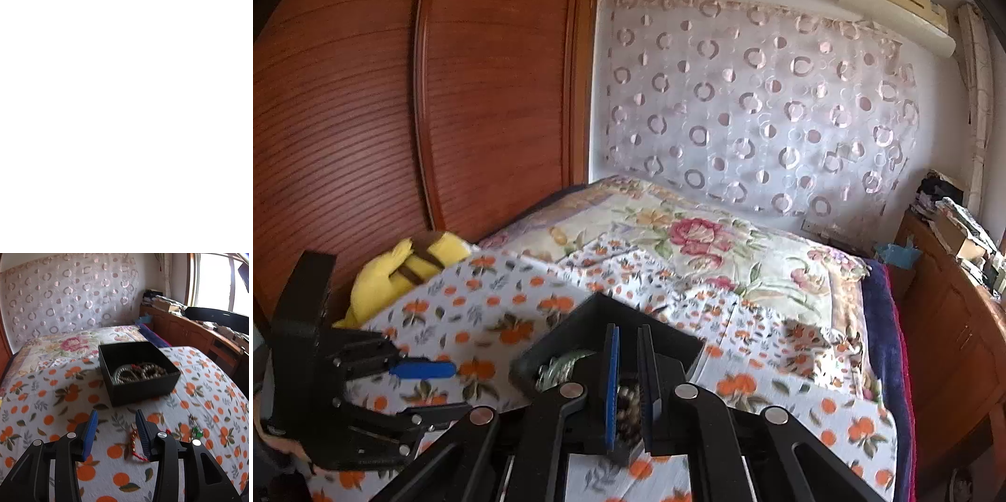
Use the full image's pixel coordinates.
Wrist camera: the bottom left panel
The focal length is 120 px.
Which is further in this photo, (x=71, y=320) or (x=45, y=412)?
(x=71, y=320)

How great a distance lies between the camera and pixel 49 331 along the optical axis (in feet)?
5.163

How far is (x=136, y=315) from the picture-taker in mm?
2056

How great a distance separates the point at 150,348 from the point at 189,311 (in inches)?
6.28

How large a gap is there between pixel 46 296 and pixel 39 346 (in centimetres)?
106.1

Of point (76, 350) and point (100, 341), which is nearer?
point (76, 350)

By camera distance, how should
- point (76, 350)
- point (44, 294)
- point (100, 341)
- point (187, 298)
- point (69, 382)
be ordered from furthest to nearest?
point (187, 298) > point (44, 294) > point (100, 341) > point (76, 350) > point (69, 382)

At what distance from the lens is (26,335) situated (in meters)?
1.377

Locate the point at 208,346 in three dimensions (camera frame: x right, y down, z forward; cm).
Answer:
(95.9, -36.4, 105.9)

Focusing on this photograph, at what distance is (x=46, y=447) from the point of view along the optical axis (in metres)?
0.058

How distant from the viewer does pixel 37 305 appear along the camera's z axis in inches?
46.91

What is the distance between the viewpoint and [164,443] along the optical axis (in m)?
0.068

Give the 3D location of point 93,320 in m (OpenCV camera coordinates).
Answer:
(-0.520, -0.996, 1.827)

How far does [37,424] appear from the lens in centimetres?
15.2

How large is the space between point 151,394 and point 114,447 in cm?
11.1

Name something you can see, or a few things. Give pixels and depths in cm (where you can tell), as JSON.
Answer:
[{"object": "bed", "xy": [86, 398], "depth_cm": 20.8}, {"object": "red-and-gold cord bracelet", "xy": [133, 443]}, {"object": "grey bead necklace", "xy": [136, 374]}]

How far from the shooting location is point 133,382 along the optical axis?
0.550 feet

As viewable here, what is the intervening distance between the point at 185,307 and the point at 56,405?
2.037 m
